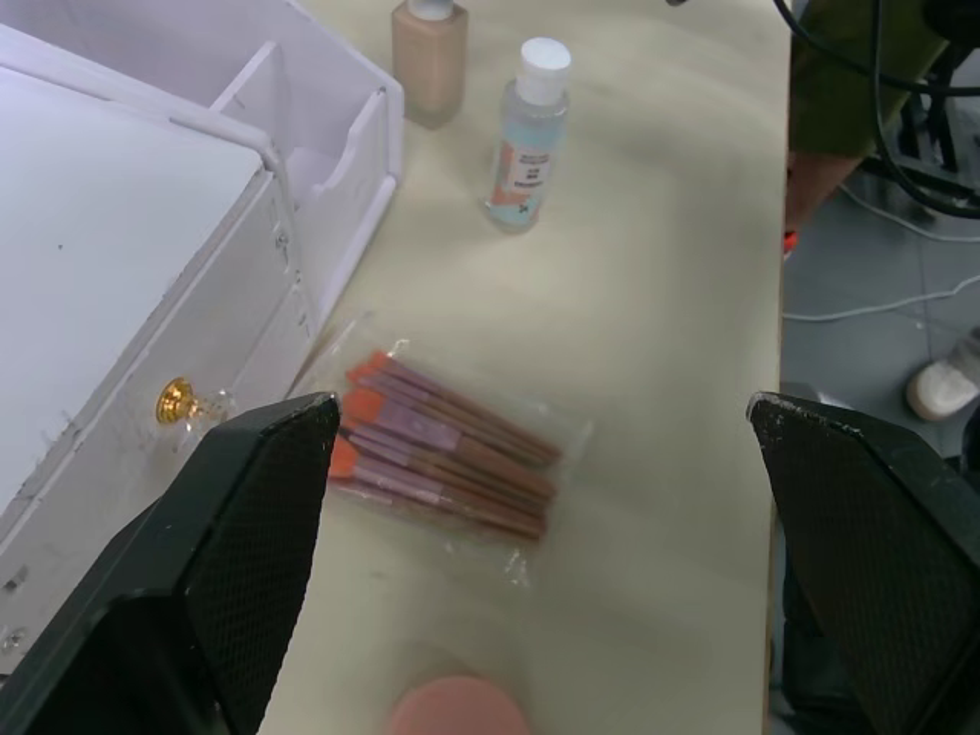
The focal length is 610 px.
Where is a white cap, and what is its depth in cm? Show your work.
Position in the image: (545, 60)
Edges: (538, 105), (548, 38)
Apparent size = sqrt((548 - 538)**2 + (105 - 38)**2) = 68 px
Actual size ~ 2.9 cm
Depth = focal length * actual size / apparent size = 610 * 2.9 / 68 = 26.0 cm
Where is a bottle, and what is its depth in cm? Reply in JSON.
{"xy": [536, 98], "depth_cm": 27.1}
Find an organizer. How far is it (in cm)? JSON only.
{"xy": [216, 256], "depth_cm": 17.6}
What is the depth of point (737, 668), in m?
0.24
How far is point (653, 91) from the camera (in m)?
0.43
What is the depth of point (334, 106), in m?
0.30
